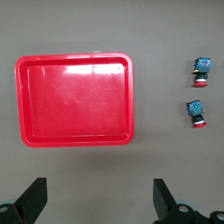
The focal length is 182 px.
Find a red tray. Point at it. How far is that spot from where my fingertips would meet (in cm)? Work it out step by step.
Where the fingertips would meet: at (100, 182), depth ≈ 16.4 cm
Red tray: at (76, 100), depth ≈ 54.2 cm
Forward = object depth - fingertip depth = 54.2 - 16.4 = 37.8 cm
Right of the fingertips ≈ -9.7 cm
Down from the fingertips ≈ -10.3 cm
Total distance = sqrt(forward^2 + right^2 + down^2) = sqrt(37.8^2 + (-9.7)^2 + (-10.3)^2) = 40.4 cm
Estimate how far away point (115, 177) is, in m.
0.571
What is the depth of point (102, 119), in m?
0.549
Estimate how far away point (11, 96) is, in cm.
54.3
